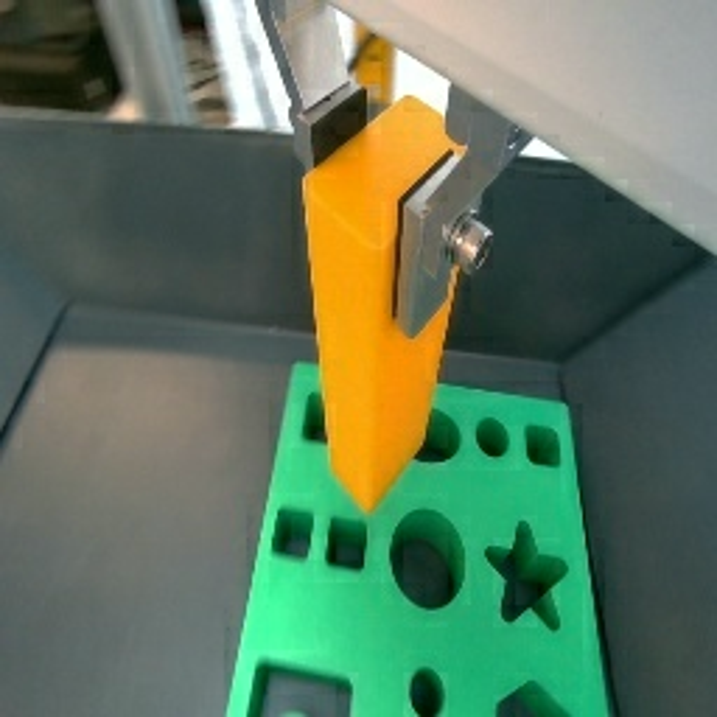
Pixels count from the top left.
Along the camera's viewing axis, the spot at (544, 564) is 31 cm out.
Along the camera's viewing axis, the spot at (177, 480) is 38 cm out.
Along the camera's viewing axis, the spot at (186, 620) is 33 cm out.
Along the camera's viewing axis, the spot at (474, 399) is 36 cm out.
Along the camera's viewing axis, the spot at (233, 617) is 33 cm out.
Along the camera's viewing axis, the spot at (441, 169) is 12 cm out.
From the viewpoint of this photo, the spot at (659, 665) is 29 cm away.
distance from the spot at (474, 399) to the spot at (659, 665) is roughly 18 cm
